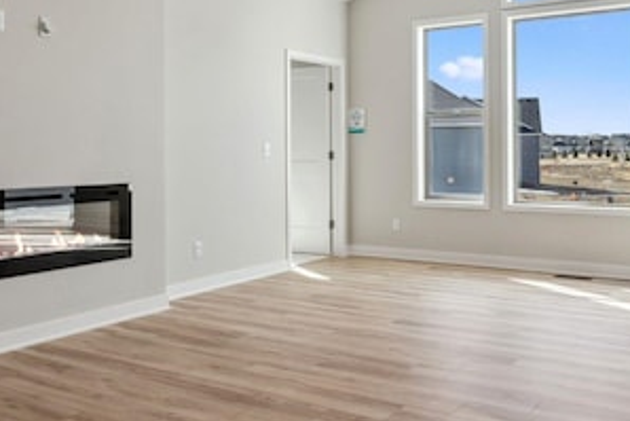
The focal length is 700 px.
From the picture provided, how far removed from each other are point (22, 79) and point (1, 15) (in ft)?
1.26

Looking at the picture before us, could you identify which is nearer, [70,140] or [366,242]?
[70,140]

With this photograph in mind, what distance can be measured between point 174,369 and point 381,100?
14.2 feet

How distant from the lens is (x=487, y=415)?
10.1 feet

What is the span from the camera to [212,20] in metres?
5.83

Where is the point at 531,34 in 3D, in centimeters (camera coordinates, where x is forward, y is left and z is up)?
(656, -212, 172)

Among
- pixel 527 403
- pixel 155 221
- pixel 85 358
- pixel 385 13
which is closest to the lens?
pixel 527 403

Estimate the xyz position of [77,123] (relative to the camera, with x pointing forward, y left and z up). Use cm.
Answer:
(460, 154, 58)

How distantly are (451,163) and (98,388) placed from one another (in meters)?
4.54

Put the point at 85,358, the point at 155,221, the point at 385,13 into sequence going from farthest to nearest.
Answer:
the point at 385,13
the point at 155,221
the point at 85,358

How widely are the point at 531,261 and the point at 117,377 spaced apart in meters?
4.22

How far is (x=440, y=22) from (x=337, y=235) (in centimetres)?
256

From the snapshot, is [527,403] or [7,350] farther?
[7,350]

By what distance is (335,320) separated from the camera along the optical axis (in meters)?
4.86

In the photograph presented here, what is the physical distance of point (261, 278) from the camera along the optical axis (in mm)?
6459

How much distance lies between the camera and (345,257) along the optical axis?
767 cm

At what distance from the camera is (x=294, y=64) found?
761cm

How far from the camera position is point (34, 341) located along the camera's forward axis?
445 centimetres

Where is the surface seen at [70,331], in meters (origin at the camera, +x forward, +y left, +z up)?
(4.65, 1.55, -0.75)

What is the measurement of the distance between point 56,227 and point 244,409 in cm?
199

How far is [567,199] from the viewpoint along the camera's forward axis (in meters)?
6.51

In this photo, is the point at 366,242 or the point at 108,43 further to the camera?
the point at 366,242

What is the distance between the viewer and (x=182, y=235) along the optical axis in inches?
225
